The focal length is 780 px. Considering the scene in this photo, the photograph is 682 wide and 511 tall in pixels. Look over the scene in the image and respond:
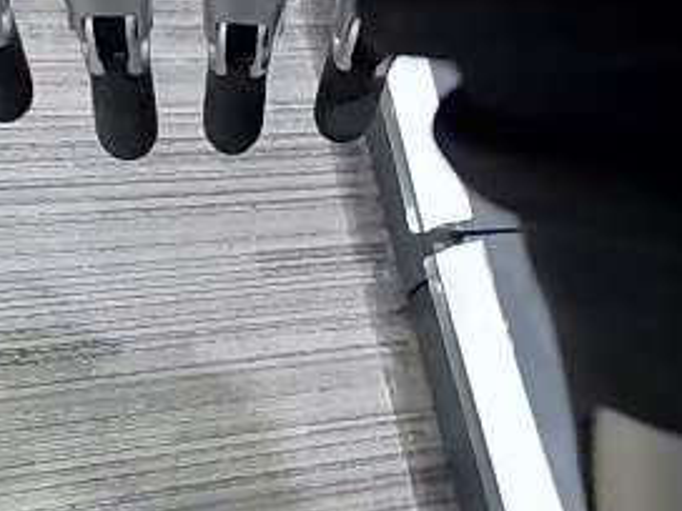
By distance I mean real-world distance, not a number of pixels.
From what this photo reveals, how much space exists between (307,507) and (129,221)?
257 mm

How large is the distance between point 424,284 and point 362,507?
0.590ft

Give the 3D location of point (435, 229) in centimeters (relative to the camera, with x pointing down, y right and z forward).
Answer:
(-2.1, 7.2, 63.4)

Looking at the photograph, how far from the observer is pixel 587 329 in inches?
2.75

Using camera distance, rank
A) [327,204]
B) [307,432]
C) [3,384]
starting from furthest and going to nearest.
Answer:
[327,204] > [307,432] > [3,384]

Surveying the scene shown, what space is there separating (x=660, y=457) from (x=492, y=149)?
2.9 cm

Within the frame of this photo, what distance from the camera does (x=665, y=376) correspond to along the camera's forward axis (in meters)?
0.067

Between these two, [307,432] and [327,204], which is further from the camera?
[327,204]

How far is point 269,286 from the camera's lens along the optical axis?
0.628 m

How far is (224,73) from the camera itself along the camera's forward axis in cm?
18.1

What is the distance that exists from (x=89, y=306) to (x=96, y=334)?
22 mm

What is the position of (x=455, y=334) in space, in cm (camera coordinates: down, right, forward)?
(6.0, 8.4, 60.9)

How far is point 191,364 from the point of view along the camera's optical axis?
0.584 meters

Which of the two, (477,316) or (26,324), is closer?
(26,324)

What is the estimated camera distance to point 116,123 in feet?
0.650

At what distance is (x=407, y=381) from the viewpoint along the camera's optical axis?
0.644 metres

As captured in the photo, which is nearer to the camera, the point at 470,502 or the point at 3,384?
the point at 3,384

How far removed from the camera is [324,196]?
673 millimetres

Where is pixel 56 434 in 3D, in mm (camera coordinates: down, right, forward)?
(128, -201, 534)

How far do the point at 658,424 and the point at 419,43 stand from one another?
0.123 feet

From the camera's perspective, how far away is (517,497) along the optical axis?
575 mm

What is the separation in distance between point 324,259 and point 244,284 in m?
0.074

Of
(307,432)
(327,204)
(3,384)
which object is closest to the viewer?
(3,384)
